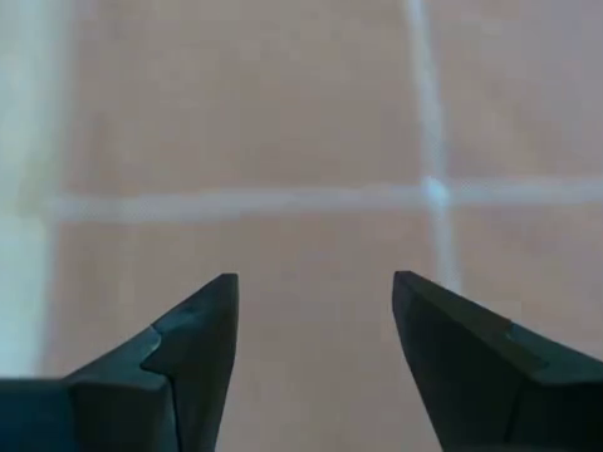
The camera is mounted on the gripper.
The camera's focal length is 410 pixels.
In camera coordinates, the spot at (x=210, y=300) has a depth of eight centimetres.
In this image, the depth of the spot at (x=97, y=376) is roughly five centimetres.
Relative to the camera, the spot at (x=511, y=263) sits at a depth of seventeen centimetres.
